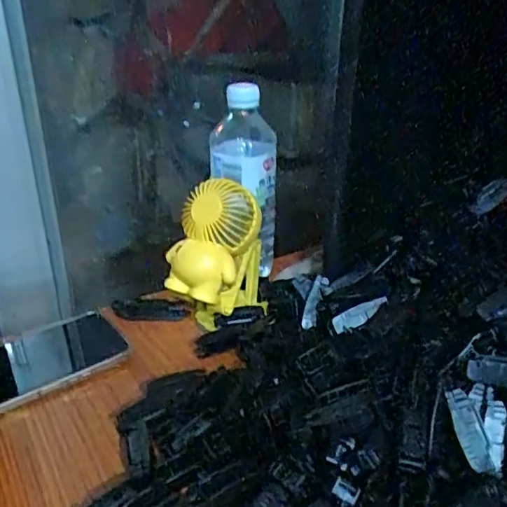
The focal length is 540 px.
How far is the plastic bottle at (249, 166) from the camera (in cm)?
57.1
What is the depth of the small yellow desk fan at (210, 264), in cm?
48.4
